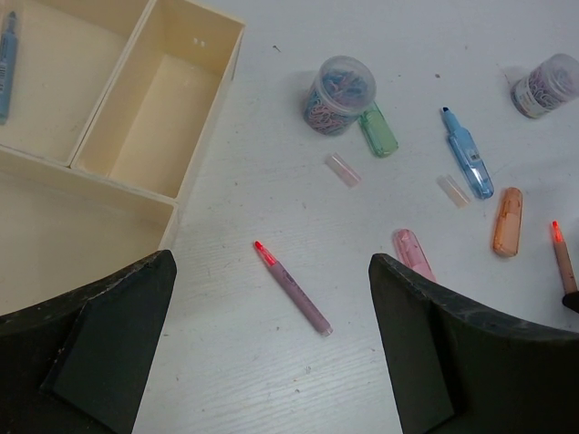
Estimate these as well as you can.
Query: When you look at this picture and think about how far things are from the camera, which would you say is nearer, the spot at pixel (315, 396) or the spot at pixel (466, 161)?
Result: The spot at pixel (315, 396).
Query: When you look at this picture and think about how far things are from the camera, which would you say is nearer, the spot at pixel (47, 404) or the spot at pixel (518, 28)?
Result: The spot at pixel (47, 404).
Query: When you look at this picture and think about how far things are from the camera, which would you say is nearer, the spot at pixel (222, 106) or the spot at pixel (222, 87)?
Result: The spot at pixel (222, 87).
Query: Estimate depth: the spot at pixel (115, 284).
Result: Approximately 10.3 cm.
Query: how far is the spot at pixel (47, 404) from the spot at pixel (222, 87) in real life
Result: Approximately 26.5 cm.
